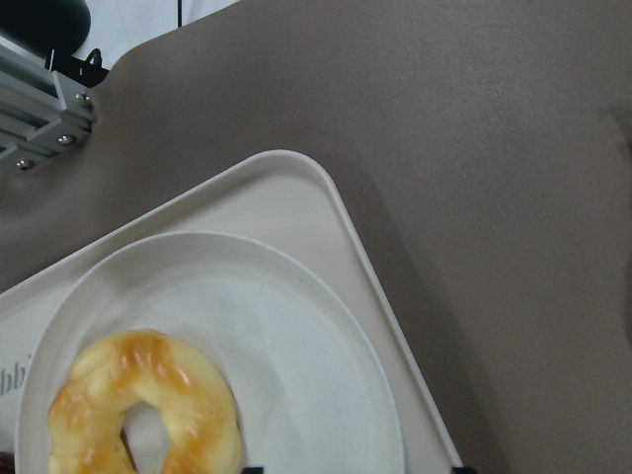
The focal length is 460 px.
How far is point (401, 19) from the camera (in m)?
0.235
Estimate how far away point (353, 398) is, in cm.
20.2
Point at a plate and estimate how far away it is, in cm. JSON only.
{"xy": [297, 375], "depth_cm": 21.1}
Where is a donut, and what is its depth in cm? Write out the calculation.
Pixel: (100, 396)
Edges: (53, 401), (234, 401)
Apparent size = 234 - 53 = 181 px
Physical size ≈ 8.3 cm
Depth = focal length · physical size / apparent size = 460 · 8.3 / 181 = 21.1 cm
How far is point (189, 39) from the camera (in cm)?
27.1
